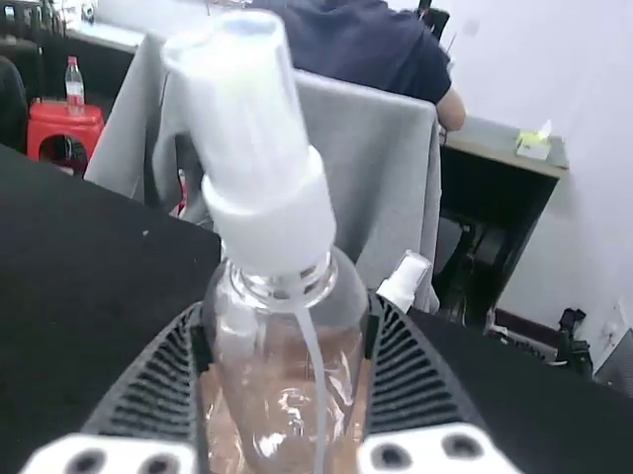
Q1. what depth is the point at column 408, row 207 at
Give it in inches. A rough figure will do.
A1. 23 inches.

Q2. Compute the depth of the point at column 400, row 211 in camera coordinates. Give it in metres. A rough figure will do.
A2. 0.58 metres.

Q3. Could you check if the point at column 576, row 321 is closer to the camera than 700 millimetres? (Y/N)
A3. N.

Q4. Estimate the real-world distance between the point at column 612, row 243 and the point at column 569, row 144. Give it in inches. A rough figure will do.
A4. 13 inches.

